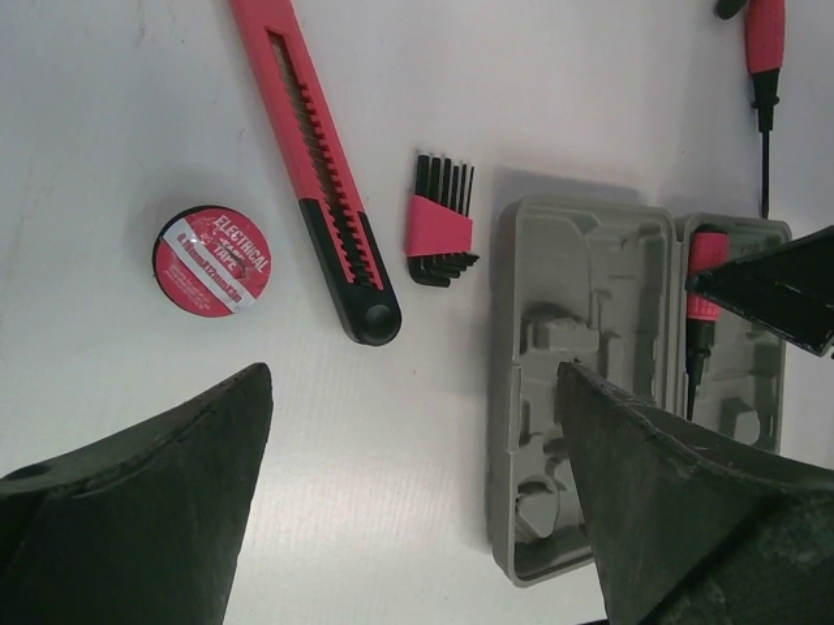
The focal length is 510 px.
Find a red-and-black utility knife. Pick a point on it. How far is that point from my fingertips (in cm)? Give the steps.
Where the fingertips would meet: at (413, 376), depth ~ 14.9 cm
Red-and-black utility knife: at (267, 25), depth ~ 19.7 cm
Ahead = object depth - fingertip depth = 19.7 - 14.9 = 4.8 cm
Right of the fingertips ~ -5.8 cm
Down from the fingertips ~ -13.1 cm
Total distance = sqrt(ahead**2 + right**2 + down**2) = sqrt(4.8**2 + (-5.8)**2 + (-13.1)**2) = 15.1 cm
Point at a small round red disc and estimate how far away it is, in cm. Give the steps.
Location: (213, 259)
Edges: (157, 279), (266, 243)
Size in pixels = sqrt((266 - 157)**2 + (279 - 243)**2) = 115 px
True size ~ 4.2 cm
Depth = focal length * true size / size in pixels = 510 * 4.2 / 115 = 18.6 cm
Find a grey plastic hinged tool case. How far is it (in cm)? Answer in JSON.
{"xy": [589, 272], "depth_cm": 29.0}
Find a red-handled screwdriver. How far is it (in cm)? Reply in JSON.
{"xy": [710, 241], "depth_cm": 30.4}
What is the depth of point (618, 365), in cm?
30.6
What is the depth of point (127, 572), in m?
0.07
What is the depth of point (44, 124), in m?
0.17
